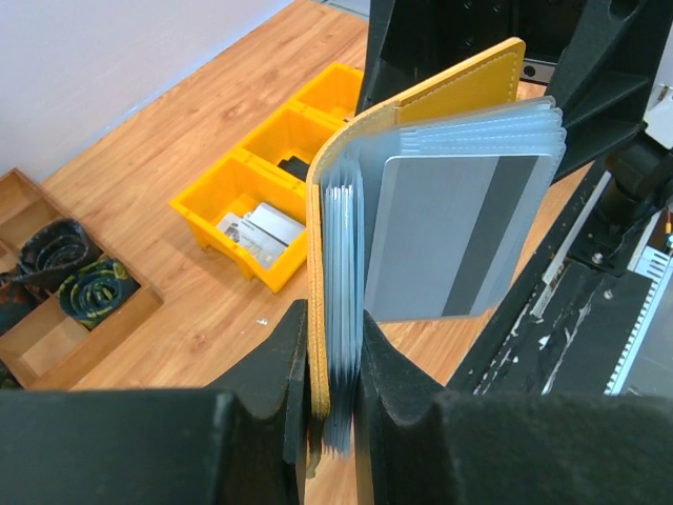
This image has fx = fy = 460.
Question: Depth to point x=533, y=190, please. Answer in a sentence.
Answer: Seen from the camera, point x=533, y=190 lies at a depth of 14.5cm.

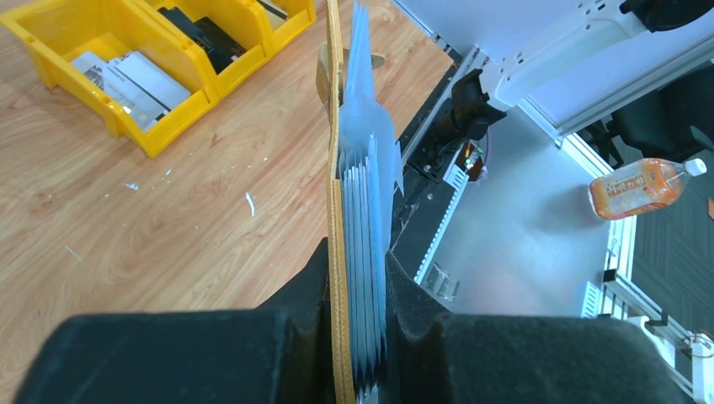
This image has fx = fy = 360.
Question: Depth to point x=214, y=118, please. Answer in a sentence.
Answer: Seen from the camera, point x=214, y=118 lies at a depth of 50.1cm.

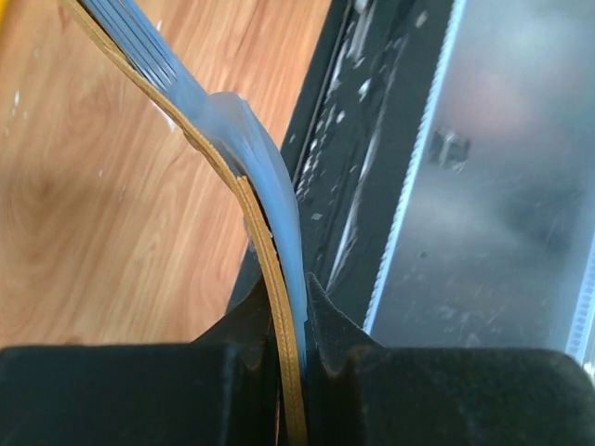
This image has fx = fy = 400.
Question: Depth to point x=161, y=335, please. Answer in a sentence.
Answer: Seen from the camera, point x=161, y=335 lies at a depth of 35.0cm.

